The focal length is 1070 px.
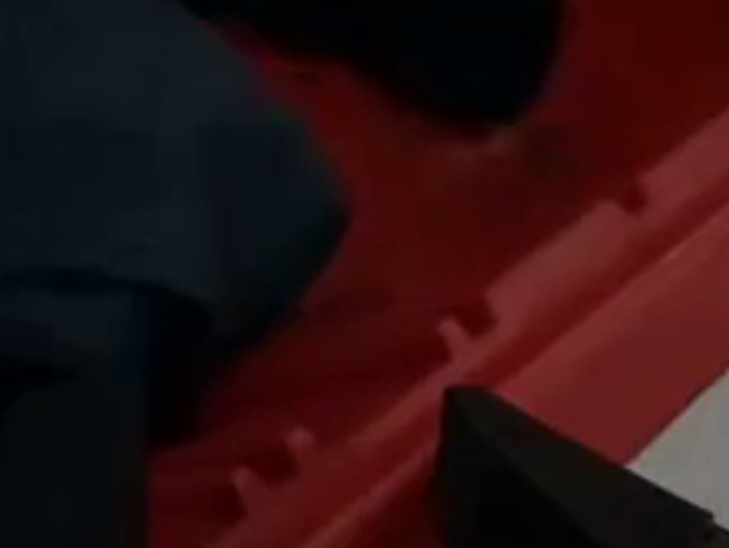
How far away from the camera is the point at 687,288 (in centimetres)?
12.9

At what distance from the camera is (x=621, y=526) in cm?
7.8

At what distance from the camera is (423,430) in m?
0.107

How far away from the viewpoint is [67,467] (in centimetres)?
8.2

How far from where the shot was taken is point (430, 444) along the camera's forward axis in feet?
0.359

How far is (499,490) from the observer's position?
0.092 metres
